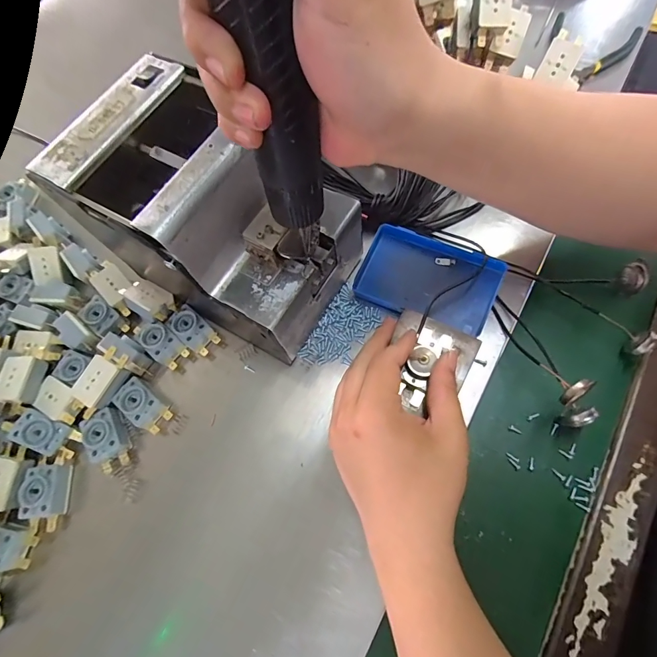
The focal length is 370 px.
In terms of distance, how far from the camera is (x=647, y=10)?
1.453 ft

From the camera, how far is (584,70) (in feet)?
1.321

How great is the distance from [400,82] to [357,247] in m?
0.175

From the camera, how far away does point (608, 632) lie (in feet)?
0.805

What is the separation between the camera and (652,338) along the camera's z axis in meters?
0.295

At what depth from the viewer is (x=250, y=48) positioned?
141 mm

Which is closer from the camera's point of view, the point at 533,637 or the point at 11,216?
the point at 533,637

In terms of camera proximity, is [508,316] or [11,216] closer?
[508,316]

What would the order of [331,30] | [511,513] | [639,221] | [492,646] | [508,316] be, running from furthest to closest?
1. [508,316]
2. [511,513]
3. [639,221]
4. [492,646]
5. [331,30]

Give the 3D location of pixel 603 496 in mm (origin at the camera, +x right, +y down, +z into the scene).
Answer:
(204, 125, 275)

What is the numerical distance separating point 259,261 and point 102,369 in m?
0.165

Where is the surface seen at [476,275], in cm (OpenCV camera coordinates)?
(12.7, -4.5, 31.9)

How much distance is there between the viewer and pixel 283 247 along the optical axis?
25.5cm

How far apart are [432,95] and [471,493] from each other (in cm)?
27.0

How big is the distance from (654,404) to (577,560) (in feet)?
0.453

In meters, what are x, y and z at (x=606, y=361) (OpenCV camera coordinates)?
(0.232, 0.027, 0.311)

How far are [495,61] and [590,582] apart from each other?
0.427 meters

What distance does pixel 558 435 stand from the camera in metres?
0.296

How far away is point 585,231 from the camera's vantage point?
259 millimetres

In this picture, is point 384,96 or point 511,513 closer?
point 384,96

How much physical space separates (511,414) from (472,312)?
0.295 ft

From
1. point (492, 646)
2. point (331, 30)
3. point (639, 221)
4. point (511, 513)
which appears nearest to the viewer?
point (331, 30)

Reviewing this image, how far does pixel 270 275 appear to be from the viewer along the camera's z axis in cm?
26.2
